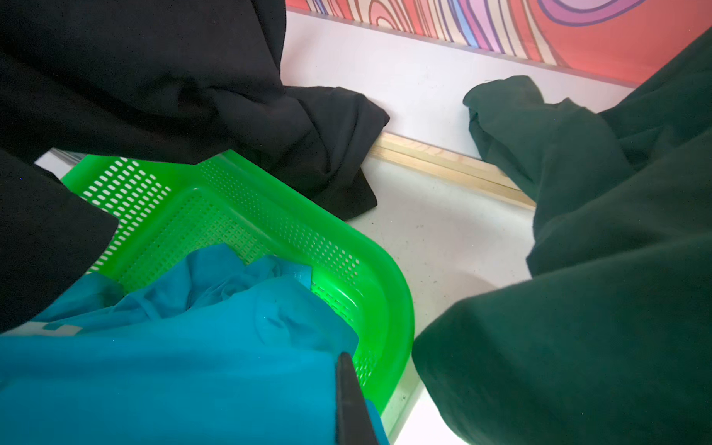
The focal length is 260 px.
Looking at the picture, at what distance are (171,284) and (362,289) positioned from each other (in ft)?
0.704

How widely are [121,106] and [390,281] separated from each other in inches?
8.95

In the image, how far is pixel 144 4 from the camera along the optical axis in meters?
0.140

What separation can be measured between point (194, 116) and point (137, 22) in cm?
8.0

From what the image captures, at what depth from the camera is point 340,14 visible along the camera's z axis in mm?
503

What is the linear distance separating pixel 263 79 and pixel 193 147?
0.322 ft

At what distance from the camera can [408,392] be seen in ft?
0.845

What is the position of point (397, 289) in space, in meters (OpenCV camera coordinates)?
(0.031, 0.049, 0.207)

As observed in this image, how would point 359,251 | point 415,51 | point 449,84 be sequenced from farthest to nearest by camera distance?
1. point 415,51
2. point 449,84
3. point 359,251

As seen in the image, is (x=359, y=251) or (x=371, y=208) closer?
(x=359, y=251)

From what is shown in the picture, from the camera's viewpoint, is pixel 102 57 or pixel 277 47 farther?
pixel 277 47

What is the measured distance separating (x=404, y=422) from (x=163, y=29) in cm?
34.6

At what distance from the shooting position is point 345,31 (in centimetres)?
46.4

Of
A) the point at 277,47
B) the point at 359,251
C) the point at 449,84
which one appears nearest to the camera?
the point at 359,251

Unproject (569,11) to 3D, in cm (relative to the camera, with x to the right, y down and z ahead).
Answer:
(29.3, -27.3, 37.8)

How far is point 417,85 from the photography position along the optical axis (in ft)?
1.327

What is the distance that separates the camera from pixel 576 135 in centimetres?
26.3

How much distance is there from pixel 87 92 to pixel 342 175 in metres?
0.207

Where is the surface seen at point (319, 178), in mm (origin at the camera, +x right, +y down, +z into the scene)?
(-42, -46, 286)

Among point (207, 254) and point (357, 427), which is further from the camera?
point (207, 254)

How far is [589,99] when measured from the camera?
38.4 centimetres

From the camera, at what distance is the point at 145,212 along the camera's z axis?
12.56 inches

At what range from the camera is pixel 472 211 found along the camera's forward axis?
324 millimetres
